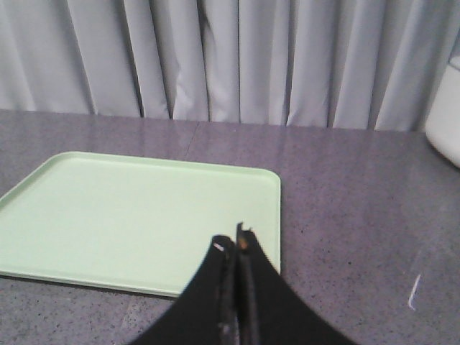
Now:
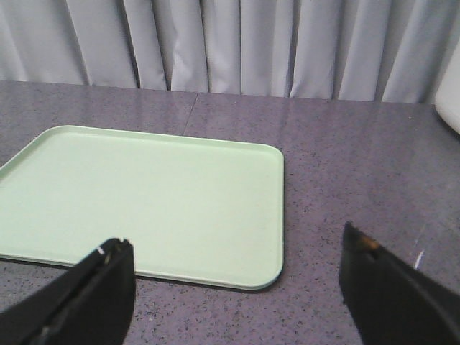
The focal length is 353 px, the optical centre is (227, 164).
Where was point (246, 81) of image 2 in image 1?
[244, 110]
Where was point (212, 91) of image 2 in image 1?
[212, 120]
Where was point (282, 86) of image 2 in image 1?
[279, 115]
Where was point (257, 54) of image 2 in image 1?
[255, 85]
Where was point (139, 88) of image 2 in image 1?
[143, 117]
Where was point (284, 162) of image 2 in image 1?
[282, 185]
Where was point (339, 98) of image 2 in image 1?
[334, 127]
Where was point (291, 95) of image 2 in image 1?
[288, 124]
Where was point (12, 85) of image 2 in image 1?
[21, 114]
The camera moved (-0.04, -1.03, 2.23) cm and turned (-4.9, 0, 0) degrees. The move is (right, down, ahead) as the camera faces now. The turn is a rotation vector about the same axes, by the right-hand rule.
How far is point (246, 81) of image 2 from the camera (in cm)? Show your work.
Match in image 1: (244, 110)
Lens distortion: small
With the camera's turn undone = (244, 110) rotated by (4.9, 0, 0) degrees = (244, 79)
Shift in x = 244 - 246 = -2 px, too small to triangulate
Depth by eye ~ 74.7 cm
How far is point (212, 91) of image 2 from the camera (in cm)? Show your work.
Match in image 1: (212, 120)
Lens distortion: small
With the camera's turn undone = (212, 120) rotated by (4.9, 0, 0) degrees = (212, 89)
Shift in y = 89 - 91 = -2 px, too small to triangulate
Depth by eye ~ 76.8 cm
